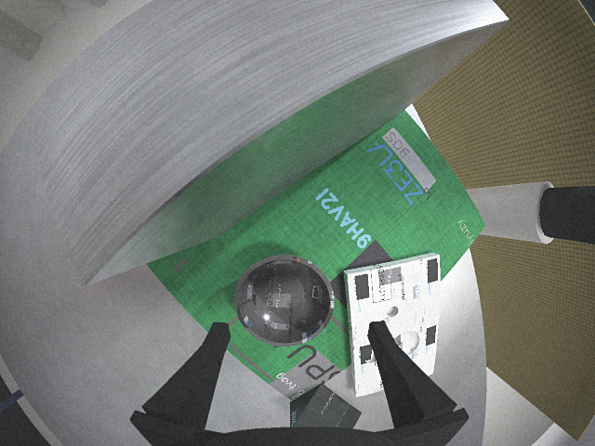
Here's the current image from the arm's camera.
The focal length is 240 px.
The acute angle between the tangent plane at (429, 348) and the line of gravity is 90°.
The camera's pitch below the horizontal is 87°.
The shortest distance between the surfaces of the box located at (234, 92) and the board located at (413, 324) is 4 inches.
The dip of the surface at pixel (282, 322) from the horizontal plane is 45°.
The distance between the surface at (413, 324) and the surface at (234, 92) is 10 inches.
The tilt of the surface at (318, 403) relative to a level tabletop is 43°.
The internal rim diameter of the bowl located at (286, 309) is 3 inches.
